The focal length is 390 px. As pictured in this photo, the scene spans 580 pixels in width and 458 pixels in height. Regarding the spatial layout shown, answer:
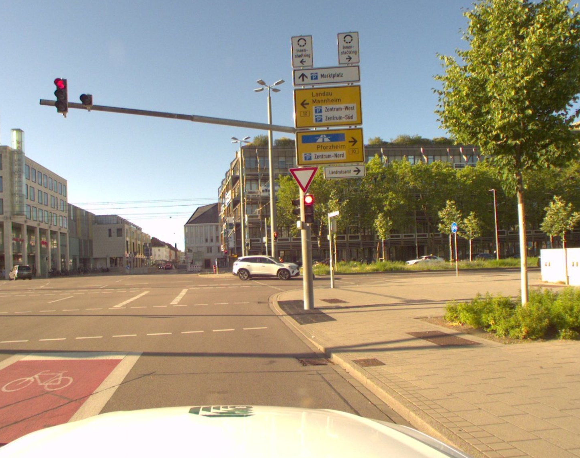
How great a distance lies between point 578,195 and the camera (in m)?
73.3

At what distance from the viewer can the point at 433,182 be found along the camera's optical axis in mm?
64010

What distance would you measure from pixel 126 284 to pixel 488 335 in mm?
21372

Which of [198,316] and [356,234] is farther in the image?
[356,234]

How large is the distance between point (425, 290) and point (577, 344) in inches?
388

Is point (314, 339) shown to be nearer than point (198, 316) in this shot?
Yes

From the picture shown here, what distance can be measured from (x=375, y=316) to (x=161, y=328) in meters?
4.96

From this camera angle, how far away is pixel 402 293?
15.0 meters

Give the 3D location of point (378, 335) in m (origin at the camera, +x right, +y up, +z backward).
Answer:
(1.53, -1.94, -7.44)

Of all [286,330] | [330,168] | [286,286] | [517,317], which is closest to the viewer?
[517,317]

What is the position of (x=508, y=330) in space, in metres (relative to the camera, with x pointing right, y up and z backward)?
(3.47, -1.67, -7.11)

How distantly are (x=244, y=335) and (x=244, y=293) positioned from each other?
905 centimetres

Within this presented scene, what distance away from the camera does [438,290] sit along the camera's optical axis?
15973 mm

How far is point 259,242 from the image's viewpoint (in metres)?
66.0

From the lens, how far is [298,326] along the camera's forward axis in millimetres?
8750

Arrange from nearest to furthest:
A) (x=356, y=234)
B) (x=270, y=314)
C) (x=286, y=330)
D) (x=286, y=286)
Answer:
1. (x=286, y=330)
2. (x=270, y=314)
3. (x=286, y=286)
4. (x=356, y=234)

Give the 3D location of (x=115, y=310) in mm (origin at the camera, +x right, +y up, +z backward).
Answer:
(-5307, -2437, -10886)

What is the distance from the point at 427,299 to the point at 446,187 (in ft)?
195

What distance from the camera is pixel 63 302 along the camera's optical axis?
13431 millimetres

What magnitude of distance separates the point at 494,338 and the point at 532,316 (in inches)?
26.0

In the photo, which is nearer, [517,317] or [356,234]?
[517,317]

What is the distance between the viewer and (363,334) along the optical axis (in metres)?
7.51

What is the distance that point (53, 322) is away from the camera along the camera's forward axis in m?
8.70
